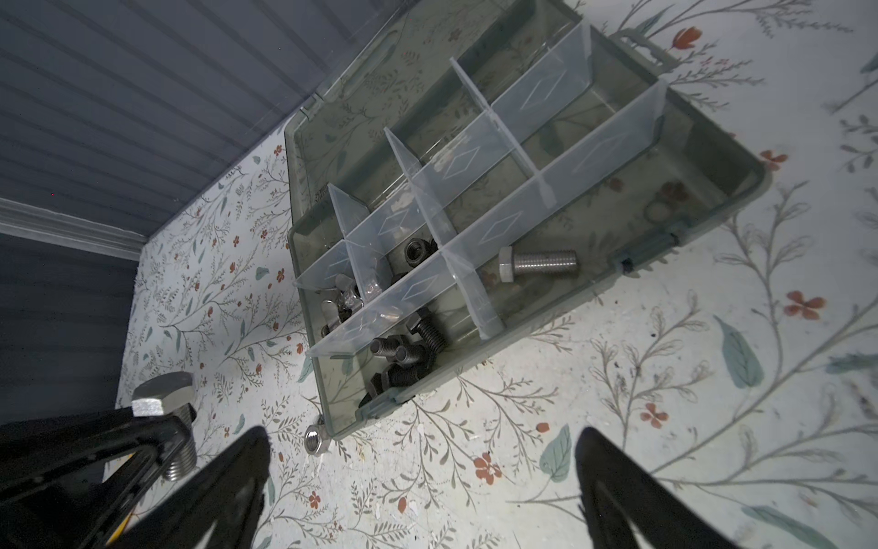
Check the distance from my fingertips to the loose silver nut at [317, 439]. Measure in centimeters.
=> 24.5 centimeters in a straight line.
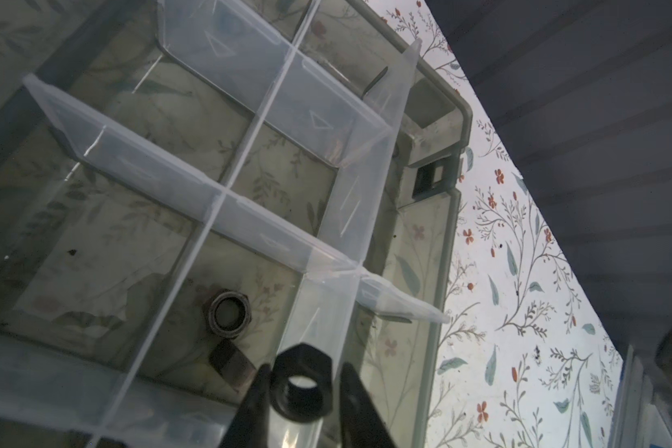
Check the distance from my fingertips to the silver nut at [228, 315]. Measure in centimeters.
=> 6.1 centimeters in a straight line.
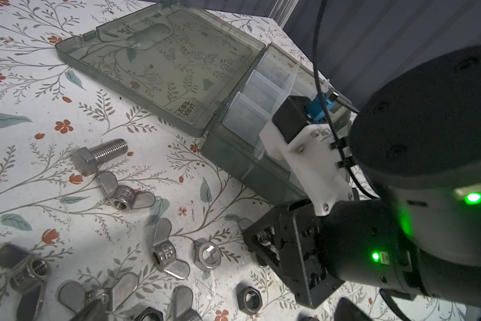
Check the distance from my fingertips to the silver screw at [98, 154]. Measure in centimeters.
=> 18.8 centimeters in a straight line.
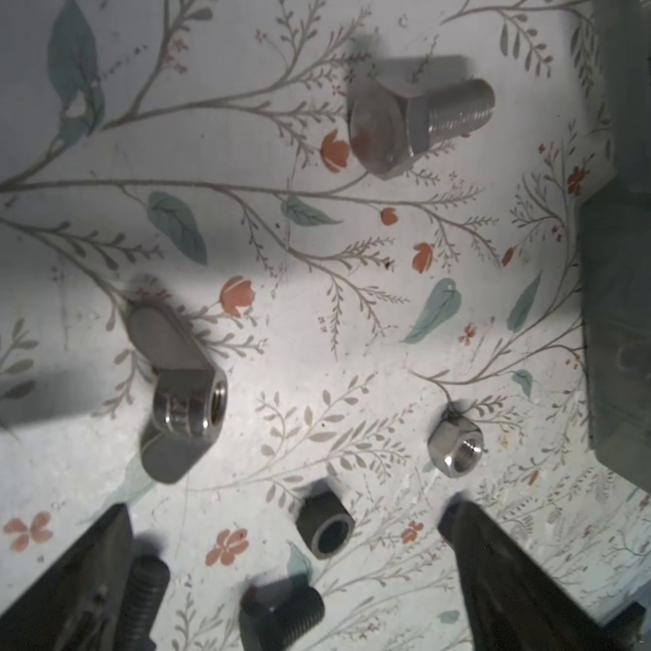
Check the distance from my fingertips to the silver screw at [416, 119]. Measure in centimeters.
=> 10.5 centimeters in a straight line.
